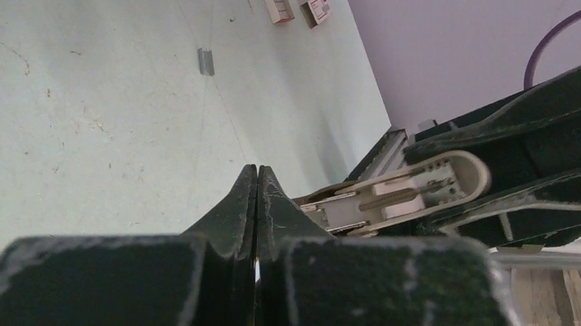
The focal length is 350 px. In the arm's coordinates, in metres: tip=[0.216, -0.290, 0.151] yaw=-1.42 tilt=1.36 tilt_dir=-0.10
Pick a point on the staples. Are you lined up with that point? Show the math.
Staples: pixel (205, 61)
Spot straight below the gripper: (98, 207)
Error right in the image ≈ 0.082 m
Error up in the image ≈ 0.150 m
Image right, in the arm's axes = (cos(yaw), sin(yaw)) = (cos(-1.42), sin(-1.42)) = (0.150, -0.989)
Image up, in the arm's axes = (-sin(yaw), cos(yaw)) = (0.989, 0.150)
Move = error right × image right + error up × image up = 0.082 × (0.150, -0.989) + 0.150 × (0.989, 0.150) = (0.161, -0.059) m
Target = tip + move = (0.216, -0.290) + (0.161, -0.059) = (0.377, -0.349) m
Distance to move = √(0.161² + (-0.059)²) = 0.171 m
Lined up (within 0.02 m)? 0.171 ≥ 0.02, so no
